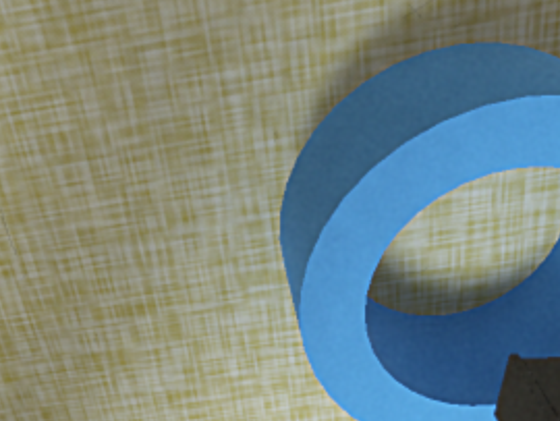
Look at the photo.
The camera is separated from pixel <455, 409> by 22.5 centimeters.
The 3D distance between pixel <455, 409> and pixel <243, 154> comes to 9.9 centimeters.
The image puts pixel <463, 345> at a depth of 25.3 centimeters.
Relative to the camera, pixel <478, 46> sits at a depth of 22.4 centimeters.
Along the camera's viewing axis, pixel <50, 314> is 25.0 centimeters out.
